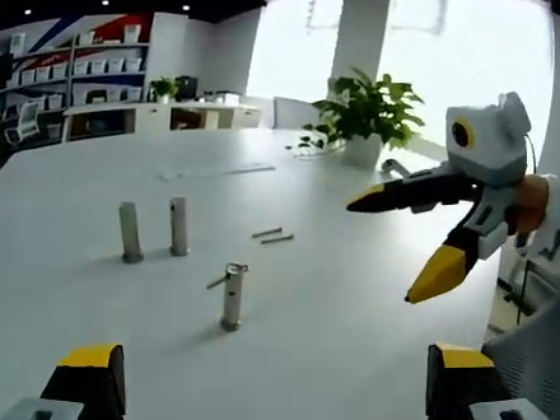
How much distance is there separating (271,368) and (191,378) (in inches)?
2.47

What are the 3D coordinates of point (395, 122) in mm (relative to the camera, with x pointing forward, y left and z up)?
(853, -402, 310)

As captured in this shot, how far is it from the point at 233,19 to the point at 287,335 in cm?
550.4

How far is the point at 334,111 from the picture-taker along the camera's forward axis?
2.837ft

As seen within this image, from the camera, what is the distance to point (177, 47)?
436.6cm

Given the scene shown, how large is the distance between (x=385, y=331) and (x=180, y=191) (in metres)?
0.40

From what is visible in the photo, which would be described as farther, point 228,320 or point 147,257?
point 147,257

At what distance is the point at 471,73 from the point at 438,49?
1.335ft

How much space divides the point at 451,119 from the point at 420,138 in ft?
8.16

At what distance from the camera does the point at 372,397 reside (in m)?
0.17

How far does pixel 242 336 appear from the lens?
20.9cm

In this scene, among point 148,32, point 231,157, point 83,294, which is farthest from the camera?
point 148,32

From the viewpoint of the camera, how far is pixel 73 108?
223.6cm

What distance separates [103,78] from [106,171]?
4.76 m

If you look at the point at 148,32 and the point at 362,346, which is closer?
the point at 362,346

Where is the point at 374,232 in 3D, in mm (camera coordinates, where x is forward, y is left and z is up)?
(444, -163, -36)

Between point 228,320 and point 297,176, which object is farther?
point 297,176

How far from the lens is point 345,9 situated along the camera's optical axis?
2465mm

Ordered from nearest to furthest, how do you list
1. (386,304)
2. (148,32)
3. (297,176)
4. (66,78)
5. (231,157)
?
1. (386,304)
2. (297,176)
3. (231,157)
4. (66,78)
5. (148,32)

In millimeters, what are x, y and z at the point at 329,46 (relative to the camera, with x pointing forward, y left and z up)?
(2911, -622, 2063)

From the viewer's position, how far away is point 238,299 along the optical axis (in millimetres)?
202

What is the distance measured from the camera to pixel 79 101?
3491mm

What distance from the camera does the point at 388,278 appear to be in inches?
12.75
